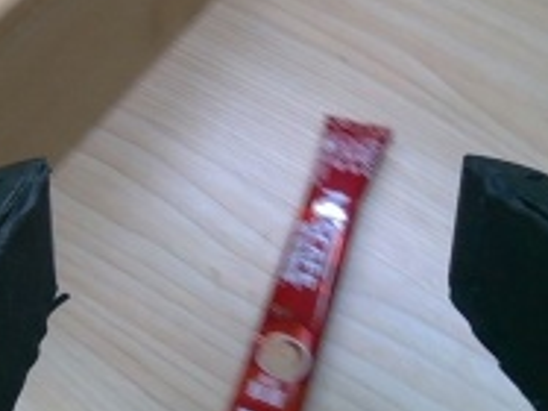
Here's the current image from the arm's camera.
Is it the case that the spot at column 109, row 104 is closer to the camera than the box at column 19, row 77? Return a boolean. false
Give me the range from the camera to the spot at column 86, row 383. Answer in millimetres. Somewhere near 213 millimetres.
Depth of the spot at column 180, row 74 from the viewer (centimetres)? It's about 27.4 centimetres away.
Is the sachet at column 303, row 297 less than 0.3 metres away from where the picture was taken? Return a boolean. true
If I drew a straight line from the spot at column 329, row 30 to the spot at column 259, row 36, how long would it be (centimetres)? I'd say 3.2 centimetres.
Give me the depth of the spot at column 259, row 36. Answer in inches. Looks like 11.3 inches.
